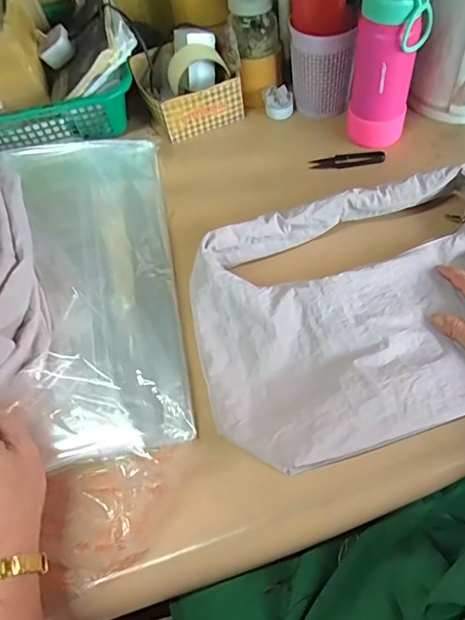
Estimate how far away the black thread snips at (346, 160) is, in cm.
62.0
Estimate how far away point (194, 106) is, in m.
0.641
